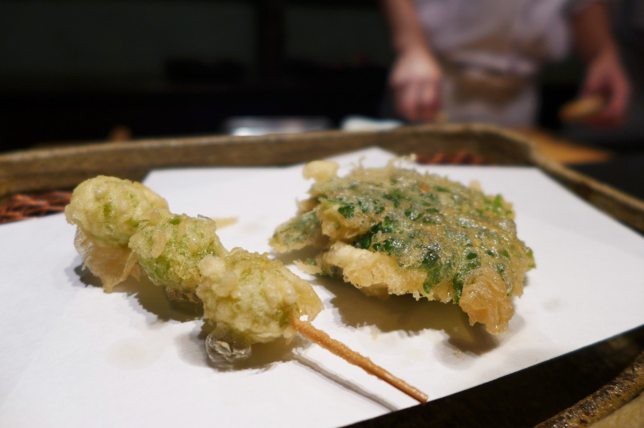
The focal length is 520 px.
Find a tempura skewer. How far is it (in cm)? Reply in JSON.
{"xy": [202, 272], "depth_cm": 12.8}
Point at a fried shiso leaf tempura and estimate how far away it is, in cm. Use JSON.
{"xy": [411, 238], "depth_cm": 14.6}
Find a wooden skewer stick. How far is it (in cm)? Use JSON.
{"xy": [354, 358], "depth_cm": 12.7}
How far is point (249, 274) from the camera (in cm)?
12.8
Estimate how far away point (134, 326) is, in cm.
13.9
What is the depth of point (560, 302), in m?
0.156
